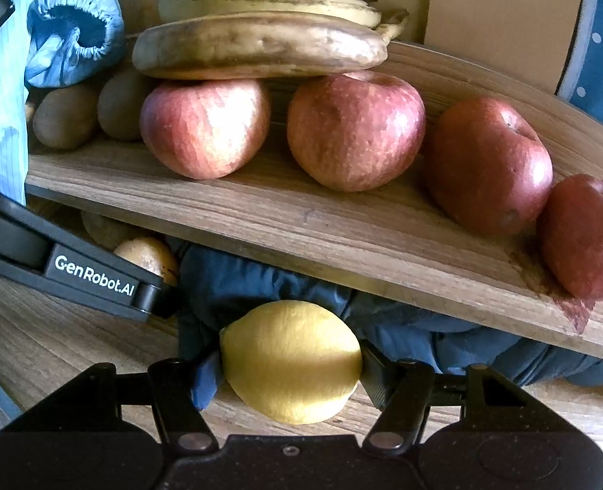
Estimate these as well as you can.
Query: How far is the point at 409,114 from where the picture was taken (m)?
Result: 0.123 meters
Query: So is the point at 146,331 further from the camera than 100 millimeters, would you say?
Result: yes
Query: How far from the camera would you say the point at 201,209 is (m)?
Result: 0.149 meters
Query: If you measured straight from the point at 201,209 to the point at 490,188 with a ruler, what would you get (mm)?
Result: 129 millimeters
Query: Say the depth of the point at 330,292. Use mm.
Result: 144 millimeters
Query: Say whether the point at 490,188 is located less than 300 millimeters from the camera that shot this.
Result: yes
